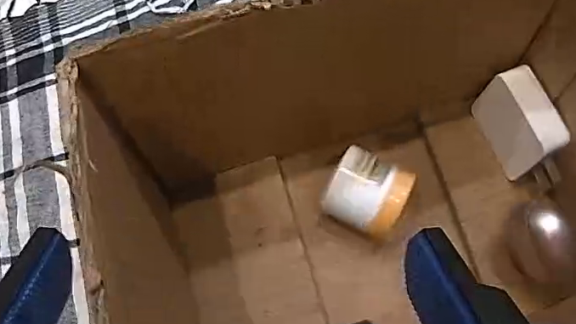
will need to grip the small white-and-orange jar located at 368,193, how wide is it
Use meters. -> 0.041 meters.
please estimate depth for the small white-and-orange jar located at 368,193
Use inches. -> 10.1 inches.
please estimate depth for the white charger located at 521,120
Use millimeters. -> 255 millimeters.
